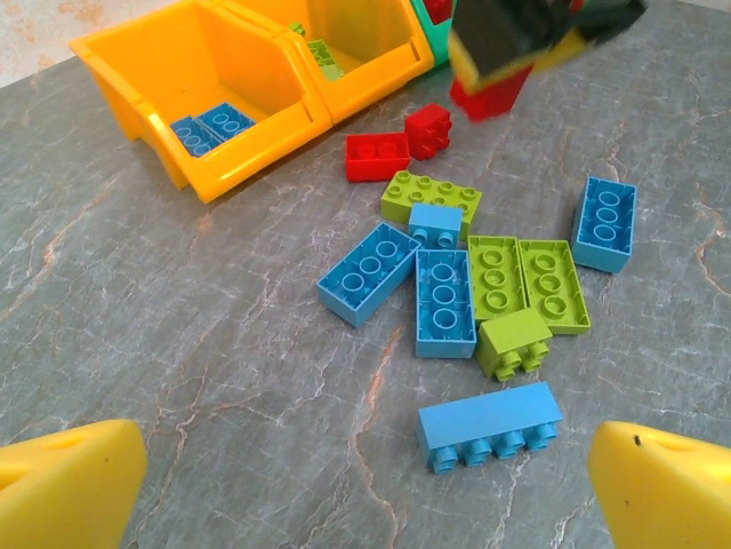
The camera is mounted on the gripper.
Query: If a strip of tape covers one side edge of the picture far enough to hide the blue lego @ (602, 235) but not the blue brick @ (356, 286), which edge is it on: left or right?
Result: Right
Query: If the picture were reflected across its vertical centre line, is the blue brick @ (356, 286) then to the right or left of the lime green lego @ (549, 269)?
Result: Right
Query: To approach the blue lego @ (602, 235) from its side facing away from the gripper, should you come in from the right or left, in the camera's view?
Result: Right
Query: If the camera panned left, would the lime green lego @ (549, 269)'s distance from the centre of the view grow?
Result: Yes
